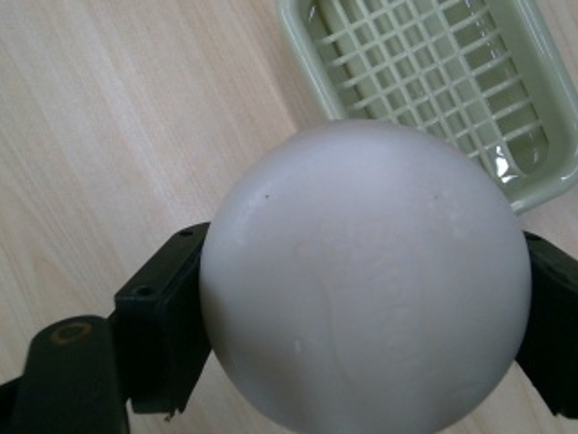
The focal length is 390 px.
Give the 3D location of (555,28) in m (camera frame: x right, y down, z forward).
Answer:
(0.116, -0.082, 0.162)

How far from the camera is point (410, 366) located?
0.067m

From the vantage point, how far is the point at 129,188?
0.190 meters

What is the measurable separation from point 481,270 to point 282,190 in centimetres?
3.7

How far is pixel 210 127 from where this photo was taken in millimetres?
183

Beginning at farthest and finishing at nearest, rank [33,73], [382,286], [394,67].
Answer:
1. [33,73]
2. [394,67]
3. [382,286]

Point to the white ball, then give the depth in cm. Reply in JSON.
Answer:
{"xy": [365, 279], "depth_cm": 6.6}

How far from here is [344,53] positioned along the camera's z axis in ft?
0.540

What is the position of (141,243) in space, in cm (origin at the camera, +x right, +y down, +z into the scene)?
(-7.0, 1.3, 19.2)

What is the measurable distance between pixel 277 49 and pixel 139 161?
8.2 centimetres

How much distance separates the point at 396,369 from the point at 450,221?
0.090ft

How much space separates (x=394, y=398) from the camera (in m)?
0.069

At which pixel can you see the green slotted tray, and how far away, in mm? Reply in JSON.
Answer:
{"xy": [508, 100], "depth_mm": 155}

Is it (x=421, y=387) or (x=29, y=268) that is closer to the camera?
(x=421, y=387)

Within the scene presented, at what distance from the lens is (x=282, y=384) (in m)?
0.073

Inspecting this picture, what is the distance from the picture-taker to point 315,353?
6.9 centimetres

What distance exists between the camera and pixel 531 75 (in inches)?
5.64

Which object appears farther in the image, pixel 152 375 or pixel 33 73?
pixel 33 73

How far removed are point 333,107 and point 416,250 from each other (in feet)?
0.302
